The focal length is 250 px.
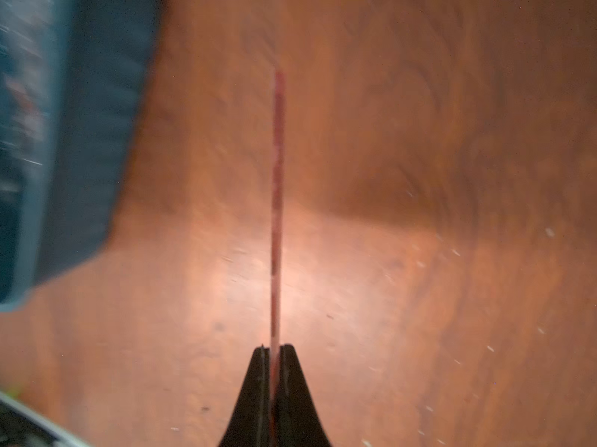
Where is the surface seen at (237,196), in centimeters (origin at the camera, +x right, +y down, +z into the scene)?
(-4.0, -1.7, 16.2)

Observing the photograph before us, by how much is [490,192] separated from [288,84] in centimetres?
11.6

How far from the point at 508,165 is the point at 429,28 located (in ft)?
0.23

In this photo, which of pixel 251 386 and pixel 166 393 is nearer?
pixel 251 386

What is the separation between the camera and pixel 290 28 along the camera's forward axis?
0.437 feet

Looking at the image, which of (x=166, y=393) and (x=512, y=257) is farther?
(x=166, y=393)

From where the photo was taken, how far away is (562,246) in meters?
0.13

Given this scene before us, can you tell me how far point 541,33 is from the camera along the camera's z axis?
0.11 m

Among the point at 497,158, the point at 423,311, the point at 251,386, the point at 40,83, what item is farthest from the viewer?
the point at 40,83

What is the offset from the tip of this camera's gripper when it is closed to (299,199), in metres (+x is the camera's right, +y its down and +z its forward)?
(0.008, -0.063, 0.057)

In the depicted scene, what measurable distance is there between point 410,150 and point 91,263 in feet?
0.86

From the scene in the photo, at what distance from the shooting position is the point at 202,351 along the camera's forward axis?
0.20 metres

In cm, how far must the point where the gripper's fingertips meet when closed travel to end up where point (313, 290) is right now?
7.1

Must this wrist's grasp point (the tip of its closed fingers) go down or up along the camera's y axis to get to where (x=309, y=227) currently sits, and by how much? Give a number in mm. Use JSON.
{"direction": "up", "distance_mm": 47}

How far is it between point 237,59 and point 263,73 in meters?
0.02

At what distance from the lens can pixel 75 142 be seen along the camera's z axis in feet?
0.43

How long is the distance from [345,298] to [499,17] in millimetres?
147

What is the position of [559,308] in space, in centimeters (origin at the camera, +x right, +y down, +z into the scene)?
(12.9, 3.9, 13.6)

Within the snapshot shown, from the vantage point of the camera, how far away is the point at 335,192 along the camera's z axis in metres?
0.15

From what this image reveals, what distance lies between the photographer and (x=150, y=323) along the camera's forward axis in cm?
20.7

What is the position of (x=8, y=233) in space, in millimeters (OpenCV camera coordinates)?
(-248, 8, 194)

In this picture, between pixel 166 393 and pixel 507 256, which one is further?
pixel 166 393

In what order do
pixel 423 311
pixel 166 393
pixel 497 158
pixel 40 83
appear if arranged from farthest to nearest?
1. pixel 166 393
2. pixel 40 83
3. pixel 423 311
4. pixel 497 158

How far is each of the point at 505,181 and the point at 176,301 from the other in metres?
0.22

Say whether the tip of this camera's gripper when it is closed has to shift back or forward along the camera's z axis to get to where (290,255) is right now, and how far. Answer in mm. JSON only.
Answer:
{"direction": "forward", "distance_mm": 67}

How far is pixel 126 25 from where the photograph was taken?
12.7 cm

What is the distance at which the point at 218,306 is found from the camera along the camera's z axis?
0.608 feet
